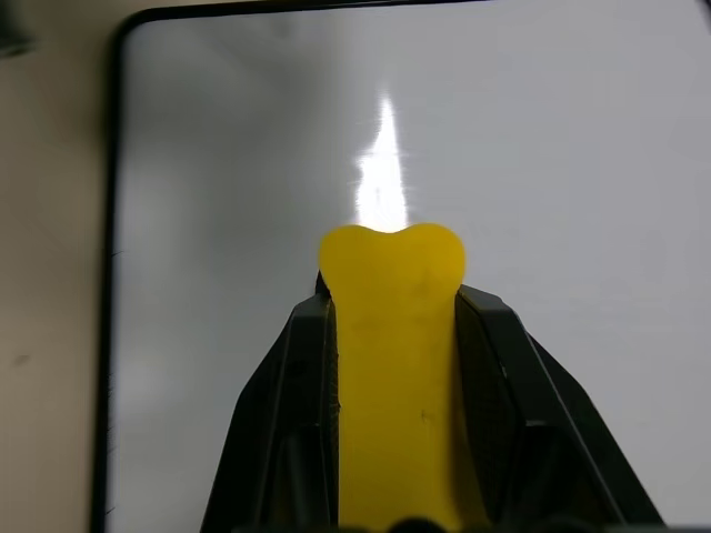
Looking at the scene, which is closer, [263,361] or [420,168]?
[263,361]

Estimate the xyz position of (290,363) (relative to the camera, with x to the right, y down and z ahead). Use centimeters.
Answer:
(-1.0, 1.6, 7.1)

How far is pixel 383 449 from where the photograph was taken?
8.2 centimetres

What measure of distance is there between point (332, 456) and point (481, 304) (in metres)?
0.041

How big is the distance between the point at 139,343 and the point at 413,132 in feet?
0.332

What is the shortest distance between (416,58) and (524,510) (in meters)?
0.132

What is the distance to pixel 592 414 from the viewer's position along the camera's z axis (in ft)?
0.207

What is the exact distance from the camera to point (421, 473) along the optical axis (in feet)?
0.265

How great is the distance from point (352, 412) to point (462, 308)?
0.099ft

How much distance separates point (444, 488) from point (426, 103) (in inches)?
4.36

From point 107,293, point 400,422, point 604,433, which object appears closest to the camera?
point 604,433

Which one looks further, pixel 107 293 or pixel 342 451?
pixel 107 293

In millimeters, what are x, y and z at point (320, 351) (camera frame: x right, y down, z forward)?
(-5, 14, 73)

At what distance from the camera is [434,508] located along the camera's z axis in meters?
0.079

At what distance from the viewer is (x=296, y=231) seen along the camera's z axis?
12.7 centimetres

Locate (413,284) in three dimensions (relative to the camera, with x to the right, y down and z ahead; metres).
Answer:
(0.014, 0.004, 0.095)

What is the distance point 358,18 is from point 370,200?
6.6 cm

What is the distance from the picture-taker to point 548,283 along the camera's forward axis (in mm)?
126

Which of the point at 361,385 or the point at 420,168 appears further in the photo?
the point at 420,168

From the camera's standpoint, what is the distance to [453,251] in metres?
0.101

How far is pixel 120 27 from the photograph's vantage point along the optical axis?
0.471ft

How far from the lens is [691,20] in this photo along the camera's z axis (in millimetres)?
157

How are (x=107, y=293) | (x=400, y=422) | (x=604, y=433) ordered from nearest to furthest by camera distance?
(x=604, y=433) → (x=400, y=422) → (x=107, y=293)
